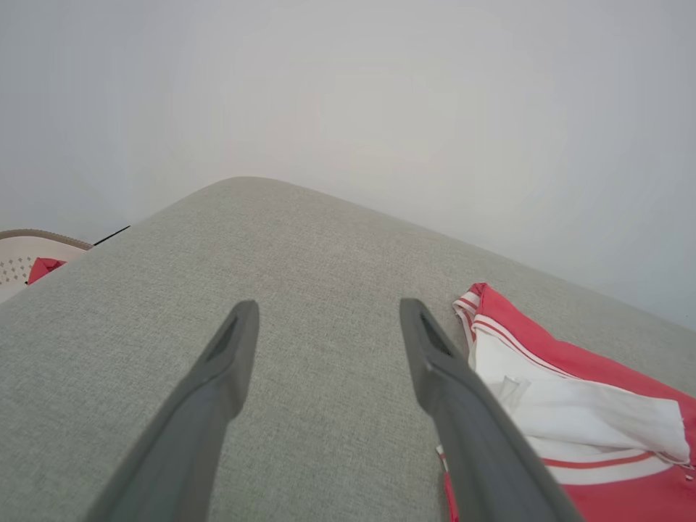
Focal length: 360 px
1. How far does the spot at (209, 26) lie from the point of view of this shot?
63.0 centimetres
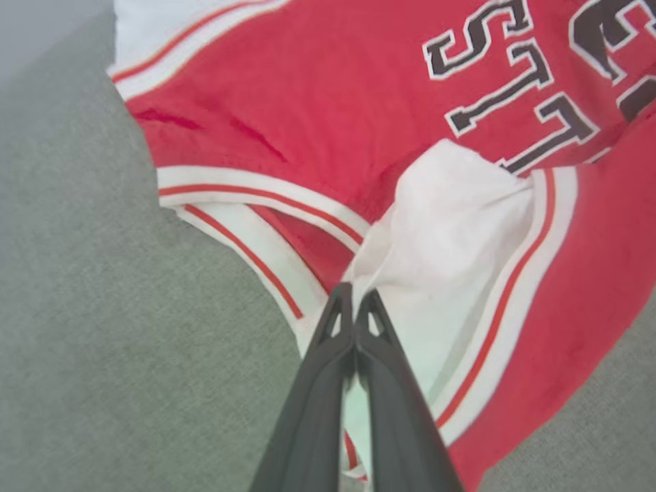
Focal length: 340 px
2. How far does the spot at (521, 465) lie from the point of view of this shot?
14.0 centimetres
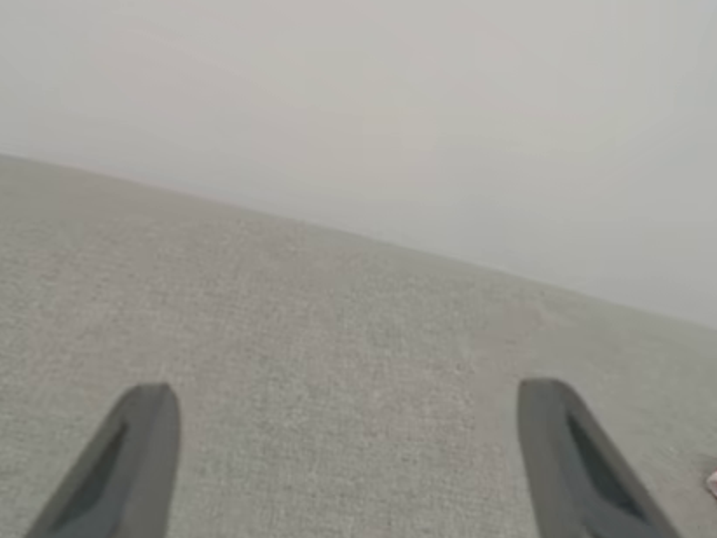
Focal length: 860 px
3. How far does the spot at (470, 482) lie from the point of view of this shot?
31.7 centimetres
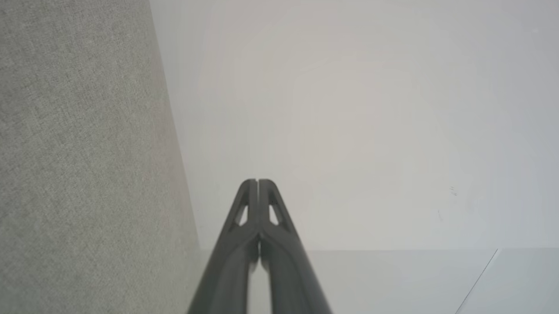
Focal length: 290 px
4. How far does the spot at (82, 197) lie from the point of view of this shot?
19.0 centimetres
